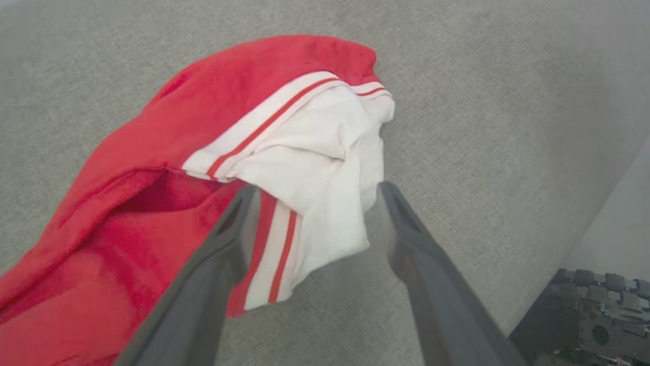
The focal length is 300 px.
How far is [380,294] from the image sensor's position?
0.187 meters

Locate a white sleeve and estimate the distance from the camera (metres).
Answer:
(316, 168), 0.149 metres

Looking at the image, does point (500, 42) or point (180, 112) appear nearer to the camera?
point (180, 112)

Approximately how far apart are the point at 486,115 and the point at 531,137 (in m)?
0.042

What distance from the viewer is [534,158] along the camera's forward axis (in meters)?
0.230

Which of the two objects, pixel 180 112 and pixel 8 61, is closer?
pixel 180 112

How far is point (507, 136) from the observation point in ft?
0.758

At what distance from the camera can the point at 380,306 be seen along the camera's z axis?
0.609ft

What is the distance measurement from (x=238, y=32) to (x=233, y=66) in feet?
0.281

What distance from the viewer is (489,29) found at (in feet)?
0.875

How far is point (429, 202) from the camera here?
20.7cm

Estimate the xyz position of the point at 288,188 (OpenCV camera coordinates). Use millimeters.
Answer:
(-17, 2, 142)

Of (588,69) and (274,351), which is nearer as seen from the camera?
(274,351)

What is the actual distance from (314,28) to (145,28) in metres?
0.143

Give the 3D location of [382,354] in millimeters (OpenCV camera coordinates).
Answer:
(35, 104, 179)

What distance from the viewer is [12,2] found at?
27.0 cm

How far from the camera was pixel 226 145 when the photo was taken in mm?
156

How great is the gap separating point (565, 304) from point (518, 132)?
0.313 metres
